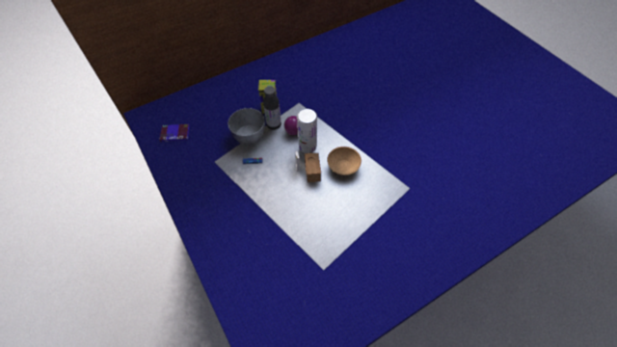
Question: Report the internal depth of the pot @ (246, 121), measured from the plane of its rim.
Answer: 5.8 centimetres.

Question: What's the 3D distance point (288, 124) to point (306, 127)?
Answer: 11.0 centimetres.

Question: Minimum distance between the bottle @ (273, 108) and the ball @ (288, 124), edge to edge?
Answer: 1.7 centimetres.

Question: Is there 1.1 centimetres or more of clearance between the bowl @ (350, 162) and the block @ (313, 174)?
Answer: Yes.

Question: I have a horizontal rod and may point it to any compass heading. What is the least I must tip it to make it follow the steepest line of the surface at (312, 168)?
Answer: 0°.

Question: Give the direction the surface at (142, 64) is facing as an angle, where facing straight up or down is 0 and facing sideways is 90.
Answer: 90°.

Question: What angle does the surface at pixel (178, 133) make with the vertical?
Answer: 89°.

